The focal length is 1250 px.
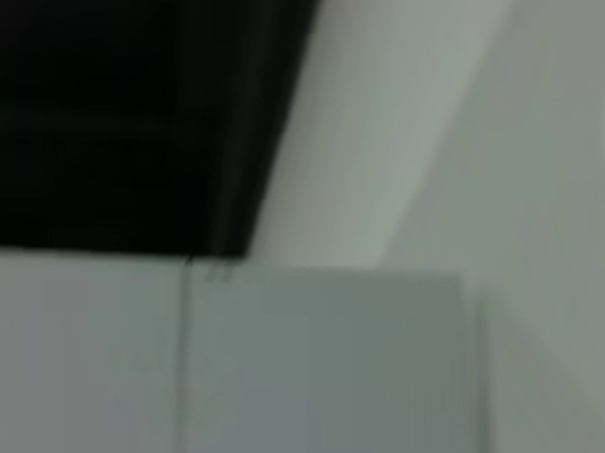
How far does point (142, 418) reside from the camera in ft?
4.33

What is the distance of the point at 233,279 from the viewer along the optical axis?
4.507ft

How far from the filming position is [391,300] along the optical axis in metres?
1.38

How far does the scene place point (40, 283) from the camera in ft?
4.47

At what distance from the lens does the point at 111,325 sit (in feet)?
4.43

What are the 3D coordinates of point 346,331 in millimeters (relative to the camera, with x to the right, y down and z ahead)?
(47, 115, 1367)

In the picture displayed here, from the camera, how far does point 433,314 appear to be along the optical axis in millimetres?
1383

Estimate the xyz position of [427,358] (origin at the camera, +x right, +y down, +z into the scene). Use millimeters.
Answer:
(136, 144, 1365)

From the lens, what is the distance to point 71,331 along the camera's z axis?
1347 mm

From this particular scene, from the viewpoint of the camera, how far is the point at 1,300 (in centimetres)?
135.4

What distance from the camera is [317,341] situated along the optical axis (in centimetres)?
136.0
